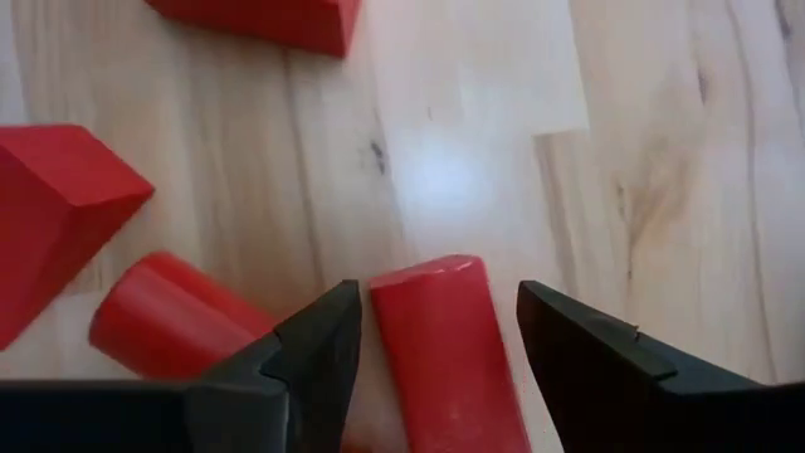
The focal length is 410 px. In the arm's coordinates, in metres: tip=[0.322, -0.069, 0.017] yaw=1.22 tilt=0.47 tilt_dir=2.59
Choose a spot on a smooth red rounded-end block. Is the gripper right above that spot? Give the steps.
Smooth red rounded-end block: at (434, 340)
Where the gripper would land: (451, 301)
Error right in the image ≈ -0.006 m
Error up in the image ≈ -0.009 m
Image right, in the arm's axes = (cos(yaw), sin(yaw)) = (cos(1.22), sin(1.22)) = (0.344, 0.939)
Image up, in the arm's axes = (-sin(yaw), cos(yaw)) = (-0.939, 0.344)
Move = error right × image right + error up × image up = -0.006 × (0.344, 0.939) + (-0.009) × (-0.939, 0.344) = (0.006, -0.009) m
Goal = tip + move = (0.322, -0.069) + (0.006, -0.009) = (0.328, -0.078) m
Length of the move = √(0.006² + (-0.009)²) = 0.011 m
Lined up (within 0.02 m)? 0.011 < 0.02, so yes
